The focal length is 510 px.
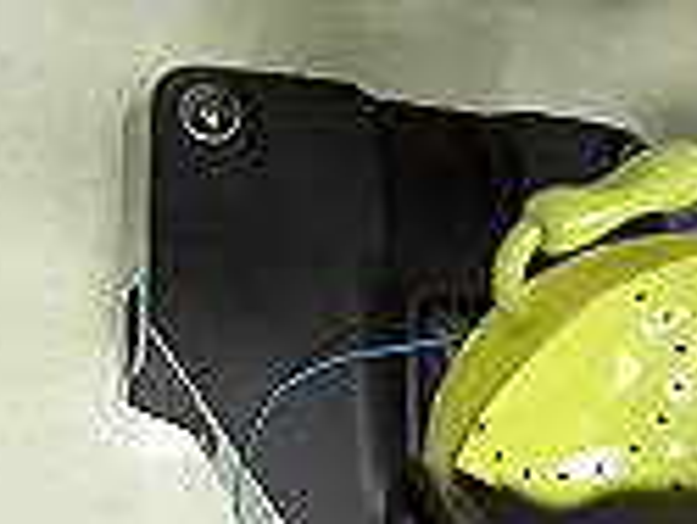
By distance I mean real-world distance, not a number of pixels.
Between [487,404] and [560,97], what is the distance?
3.417 ft

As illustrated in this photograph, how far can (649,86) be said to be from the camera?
1128 millimetres

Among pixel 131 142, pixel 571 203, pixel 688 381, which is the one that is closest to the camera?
pixel 571 203

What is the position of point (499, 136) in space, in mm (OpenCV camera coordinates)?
(180, -150, 611)

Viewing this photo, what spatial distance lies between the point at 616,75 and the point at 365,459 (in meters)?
1.026

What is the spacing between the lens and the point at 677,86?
1162 mm

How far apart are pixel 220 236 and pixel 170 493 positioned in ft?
1.447

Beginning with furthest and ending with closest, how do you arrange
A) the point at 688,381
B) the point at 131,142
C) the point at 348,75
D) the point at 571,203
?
the point at 348,75
the point at 131,142
the point at 688,381
the point at 571,203

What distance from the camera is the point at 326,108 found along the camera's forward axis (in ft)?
1.718

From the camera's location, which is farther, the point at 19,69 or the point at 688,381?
the point at 19,69

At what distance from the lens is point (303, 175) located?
19.93 inches

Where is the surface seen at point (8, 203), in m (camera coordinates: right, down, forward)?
(-0.455, -0.078, 0.663)

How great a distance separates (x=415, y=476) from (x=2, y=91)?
2.600 feet

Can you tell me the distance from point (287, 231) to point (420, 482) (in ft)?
1.335

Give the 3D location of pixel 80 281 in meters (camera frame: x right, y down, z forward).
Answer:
(-0.367, 0.027, 0.683)

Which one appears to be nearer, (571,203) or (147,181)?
(571,203)

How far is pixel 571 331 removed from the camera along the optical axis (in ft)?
0.460

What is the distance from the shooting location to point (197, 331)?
1.456ft

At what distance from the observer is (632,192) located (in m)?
0.126

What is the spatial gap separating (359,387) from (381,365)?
28 millimetres

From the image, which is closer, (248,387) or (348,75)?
(248,387)

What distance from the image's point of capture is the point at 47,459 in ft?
2.158

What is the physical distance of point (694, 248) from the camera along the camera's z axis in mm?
132
